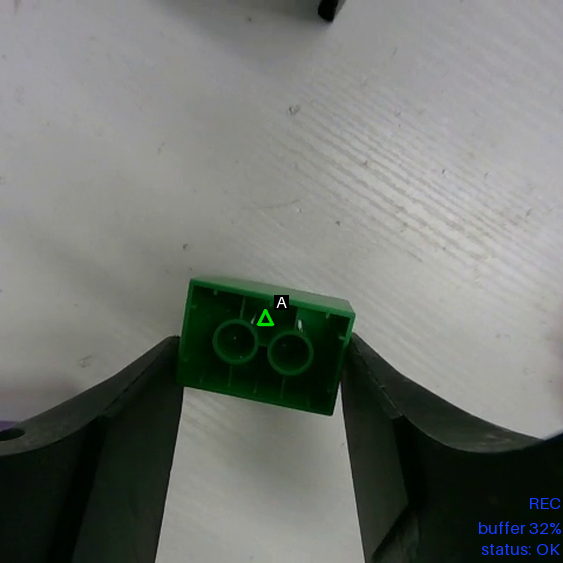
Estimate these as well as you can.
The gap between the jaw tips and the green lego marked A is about 2 cm.
